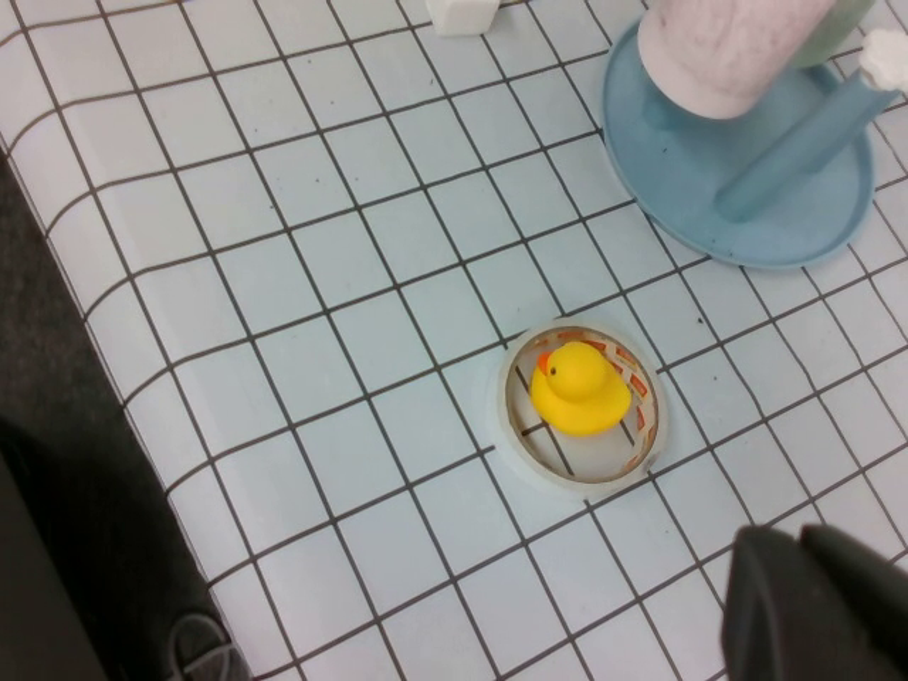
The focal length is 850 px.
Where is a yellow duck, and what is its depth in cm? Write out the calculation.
Position in the image: (578, 390)
Edge pixels: (550, 351), (603, 430)
Size in the image = sqrt((603 - 550)**2 + (430 - 351)**2) = 95 px
Real size ~ 4.9 cm
Depth = focal length * real size / size in the image = 850 * 4.9 / 95 = 43.8 cm
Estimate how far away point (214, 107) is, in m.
0.453
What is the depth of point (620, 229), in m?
0.491
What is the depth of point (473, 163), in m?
0.481
